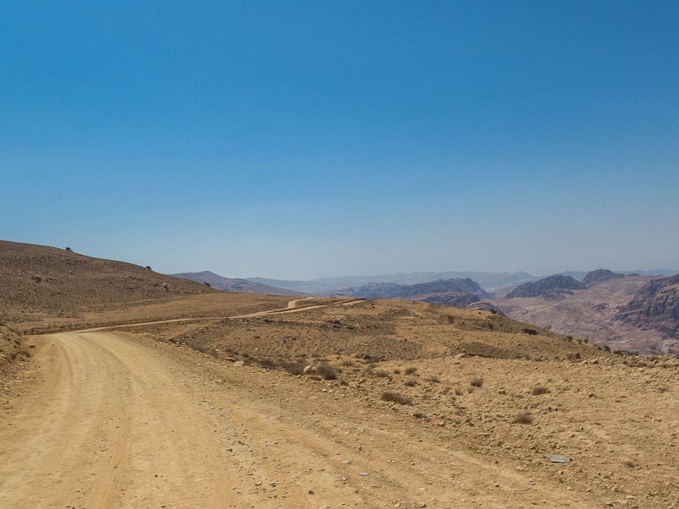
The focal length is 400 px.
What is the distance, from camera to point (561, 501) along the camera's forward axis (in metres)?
8.21

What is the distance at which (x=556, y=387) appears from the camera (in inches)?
652

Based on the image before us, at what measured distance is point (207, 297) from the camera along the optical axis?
2665 inches

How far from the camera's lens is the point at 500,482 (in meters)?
9.02

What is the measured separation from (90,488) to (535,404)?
46.6 feet

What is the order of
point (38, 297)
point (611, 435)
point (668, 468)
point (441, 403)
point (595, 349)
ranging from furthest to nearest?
point (38, 297) → point (595, 349) → point (441, 403) → point (611, 435) → point (668, 468)

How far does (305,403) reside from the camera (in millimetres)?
15089

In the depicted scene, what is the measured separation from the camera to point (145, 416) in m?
12.7

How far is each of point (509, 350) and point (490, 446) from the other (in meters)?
25.9

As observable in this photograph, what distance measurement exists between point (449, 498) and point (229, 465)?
5104 millimetres

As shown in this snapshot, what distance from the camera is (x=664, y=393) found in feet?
46.6

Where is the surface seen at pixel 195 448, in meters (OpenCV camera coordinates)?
(-3.89, 5.26, 10.25)

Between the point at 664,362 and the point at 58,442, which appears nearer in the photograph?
the point at 58,442

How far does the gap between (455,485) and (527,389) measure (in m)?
9.49

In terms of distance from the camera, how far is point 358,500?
7.92m

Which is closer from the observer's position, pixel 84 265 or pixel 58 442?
pixel 58 442

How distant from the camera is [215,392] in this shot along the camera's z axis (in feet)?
53.1

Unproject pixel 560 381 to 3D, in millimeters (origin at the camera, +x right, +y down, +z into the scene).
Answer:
(9598, 5665, 17410)

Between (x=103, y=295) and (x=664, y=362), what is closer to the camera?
(x=664, y=362)

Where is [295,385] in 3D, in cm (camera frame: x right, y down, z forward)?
(-201, 600, 1752)

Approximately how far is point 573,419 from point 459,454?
4910 millimetres

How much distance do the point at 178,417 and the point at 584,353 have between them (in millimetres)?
32769

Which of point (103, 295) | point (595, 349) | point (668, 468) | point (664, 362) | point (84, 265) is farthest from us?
point (84, 265)
